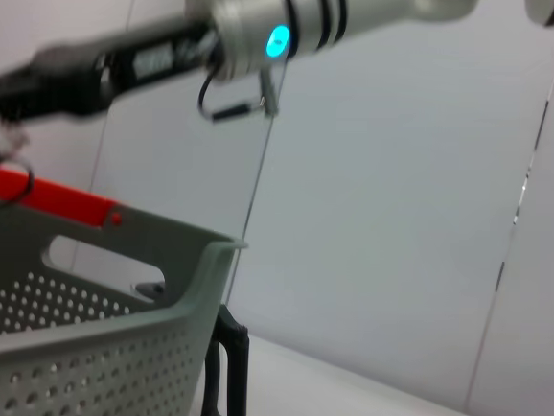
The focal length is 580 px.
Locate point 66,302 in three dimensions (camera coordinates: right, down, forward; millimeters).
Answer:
(-161, 73, 447)

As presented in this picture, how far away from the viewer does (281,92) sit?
3.116 feet

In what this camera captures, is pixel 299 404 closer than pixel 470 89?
Yes

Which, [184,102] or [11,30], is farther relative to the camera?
[184,102]

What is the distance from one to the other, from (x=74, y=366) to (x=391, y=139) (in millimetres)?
717

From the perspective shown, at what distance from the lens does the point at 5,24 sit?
467 mm

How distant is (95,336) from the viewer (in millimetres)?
238

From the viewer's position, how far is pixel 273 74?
94.9cm

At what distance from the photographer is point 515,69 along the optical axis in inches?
32.93

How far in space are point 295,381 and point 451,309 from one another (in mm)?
258

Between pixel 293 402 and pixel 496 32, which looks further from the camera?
pixel 496 32

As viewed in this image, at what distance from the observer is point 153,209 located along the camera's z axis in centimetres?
70.7

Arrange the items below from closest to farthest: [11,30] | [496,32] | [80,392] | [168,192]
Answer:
1. [80,392]
2. [11,30]
3. [168,192]
4. [496,32]

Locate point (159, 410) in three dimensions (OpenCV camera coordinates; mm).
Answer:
(-65, 112, 322)

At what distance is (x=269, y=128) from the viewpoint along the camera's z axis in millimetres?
951

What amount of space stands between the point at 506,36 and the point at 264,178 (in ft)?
1.35

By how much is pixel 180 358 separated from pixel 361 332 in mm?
595

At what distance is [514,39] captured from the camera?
83.9cm

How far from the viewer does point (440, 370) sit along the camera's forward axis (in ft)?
2.78

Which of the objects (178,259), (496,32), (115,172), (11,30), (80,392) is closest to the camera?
(80,392)

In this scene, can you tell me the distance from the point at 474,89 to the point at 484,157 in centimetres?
9.9

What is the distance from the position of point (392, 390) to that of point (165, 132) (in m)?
0.47

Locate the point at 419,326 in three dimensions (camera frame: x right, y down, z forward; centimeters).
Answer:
(20.9, 17.4, 86.0)
